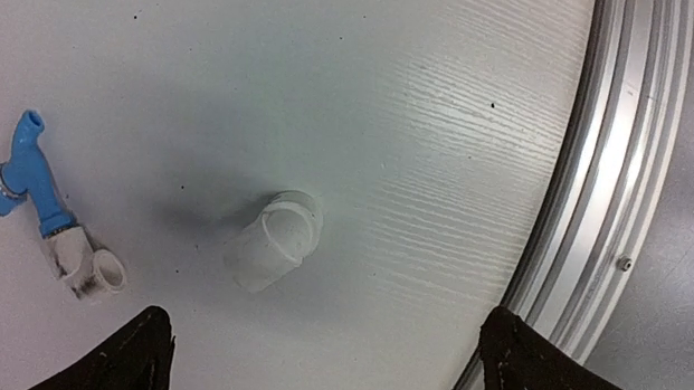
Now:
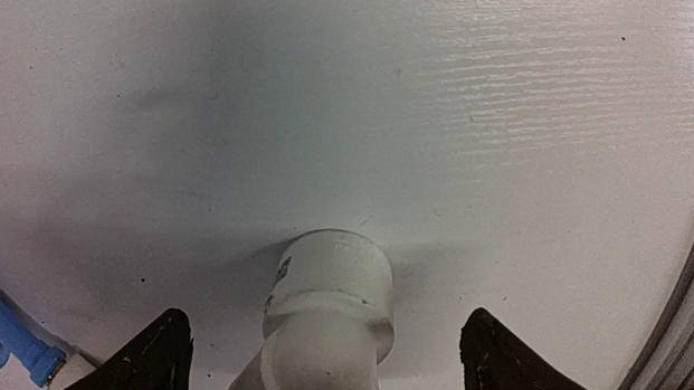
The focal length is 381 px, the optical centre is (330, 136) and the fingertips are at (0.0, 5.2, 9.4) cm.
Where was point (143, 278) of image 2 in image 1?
[183, 186]
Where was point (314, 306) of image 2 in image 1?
[291, 209]
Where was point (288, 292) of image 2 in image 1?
[280, 201]
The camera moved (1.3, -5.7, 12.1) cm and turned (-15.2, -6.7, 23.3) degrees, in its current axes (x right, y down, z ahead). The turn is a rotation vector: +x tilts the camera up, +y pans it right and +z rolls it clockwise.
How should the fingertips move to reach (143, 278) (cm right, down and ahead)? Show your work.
Match in image 1: (183, 186)
Lens distortion: large, but it has little effect on this depth
Without the rotation = (183, 186) rotated by (15.2, 6.7, -23.3) degrees = (243, 130)
Parallax in y = 130 - 278 = -148 px
Pixels from centre = 130 - 136 = -6 px
Depth = (focal length × move down - pixels from centre × move ahead) / parallax = (381 × (-5.7) - (-6) × 12.1) / (-148) = (-2171.7 - (-72.6)) / (-148) = -2099.1 / (-148) = 14.2 cm
Right of the camera ≈ -8.0 cm
Down from the camera ≈ 6.1 cm
From the fingertips = (right, down, depth) - fingertips = (-8.0, 6.1, 14.2) - (0.0, 5.2, 9.4) = (-8.0, 0.9, 4.8) cm
If I closed now, would that point be between the fingertips? no
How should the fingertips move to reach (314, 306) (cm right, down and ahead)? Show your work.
Match in image 1: (291, 209)
Lens distortion: small
Without the rotation = (291, 209) rotated by (15.2, 6.7, -23.3) degrees = (346, 110)
Parallax in y = 110 - 306 = -196 px
Pixels from centre = 110 - 136 = -26 px
Depth = (focal length × move down - pixels from centre × move ahead) / parallax = (381 × (-5.7) - (-26) × 12.1) / (-196) = (-2171.7 - (-314.6)) / (-196) = -1857.1 / (-196) = 9.5 cm
Right of the camera ≈ -0.4 cm
Down from the camera ≈ 4.5 cm
From the fingertips = (right, down, depth) - fingertips = (-0.4, 4.5, 9.5) - (0.0, 5.2, 9.4) = (-0.4, -0.7, 0.1) cm
If I closed now, would that point be between the fingertips? yes
